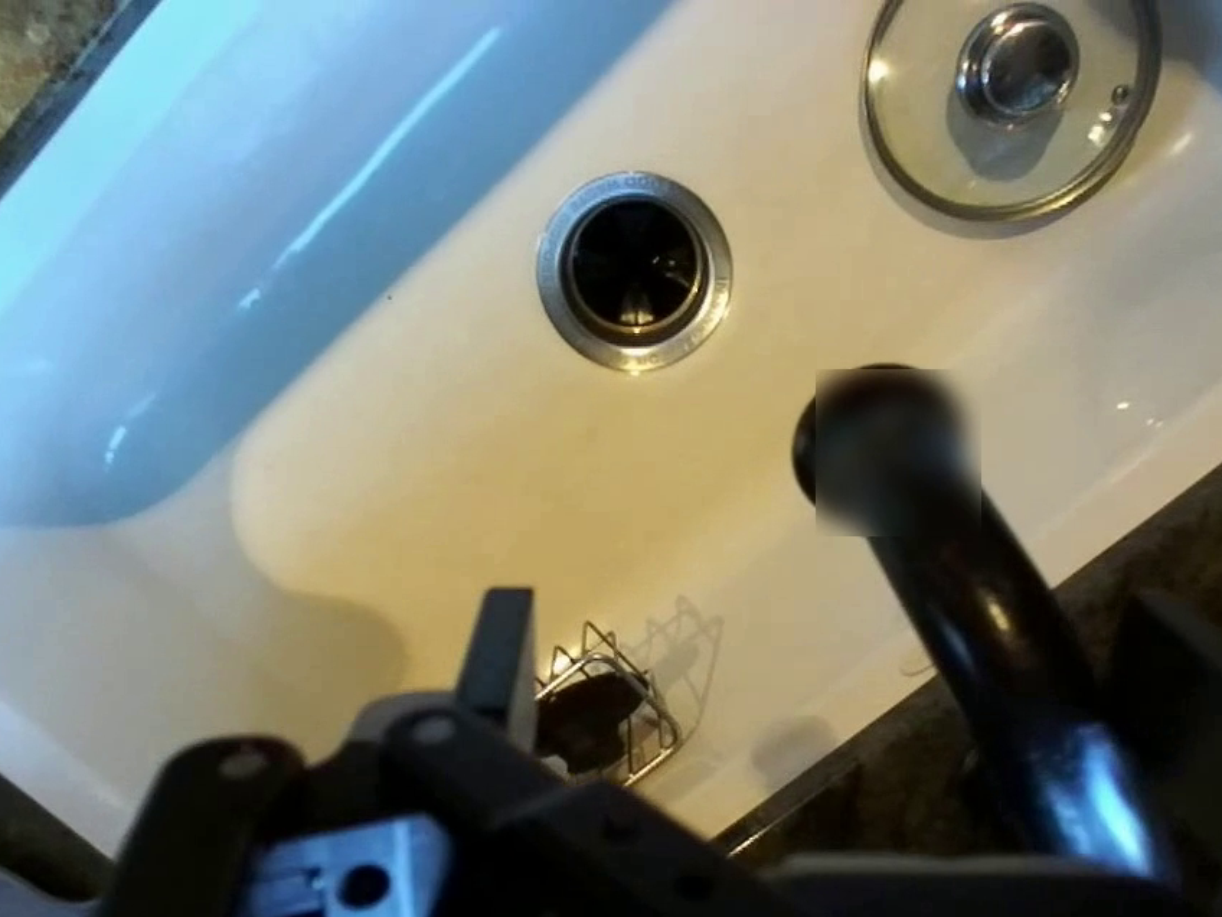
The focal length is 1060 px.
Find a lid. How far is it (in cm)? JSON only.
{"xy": [1009, 84], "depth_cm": 55.3}
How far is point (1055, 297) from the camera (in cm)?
60.1
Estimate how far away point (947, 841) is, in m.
0.482
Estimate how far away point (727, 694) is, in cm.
57.7
